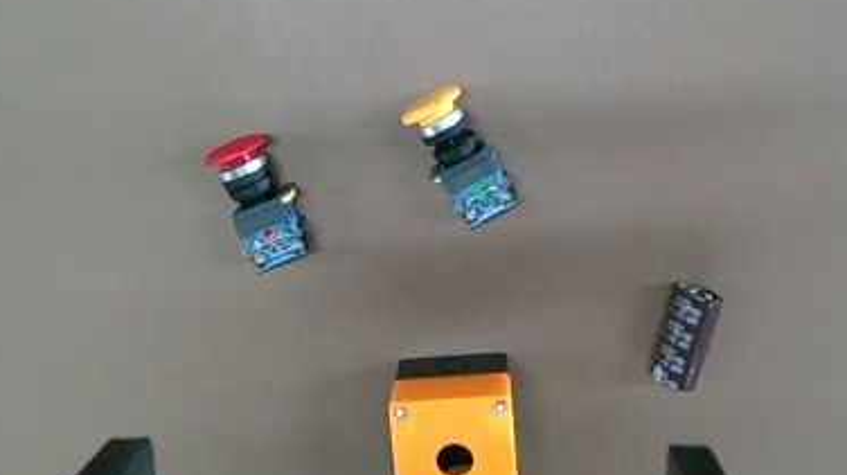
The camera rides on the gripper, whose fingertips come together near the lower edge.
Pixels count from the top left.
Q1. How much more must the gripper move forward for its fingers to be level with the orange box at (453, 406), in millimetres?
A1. 328

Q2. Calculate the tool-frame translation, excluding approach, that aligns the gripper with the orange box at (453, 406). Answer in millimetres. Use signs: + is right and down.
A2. (1, 128)

